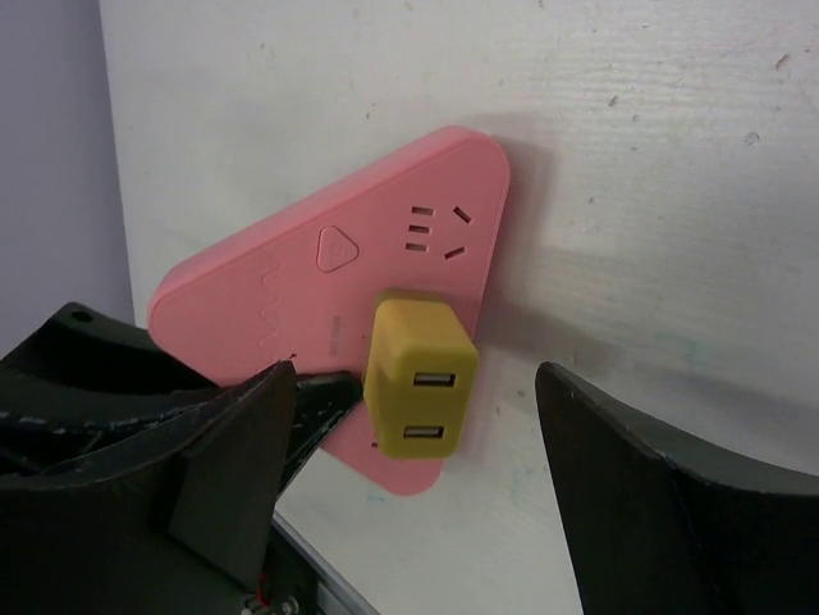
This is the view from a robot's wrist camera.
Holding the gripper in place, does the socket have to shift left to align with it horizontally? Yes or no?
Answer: no
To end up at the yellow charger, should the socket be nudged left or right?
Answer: right
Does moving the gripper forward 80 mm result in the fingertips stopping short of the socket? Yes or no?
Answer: no
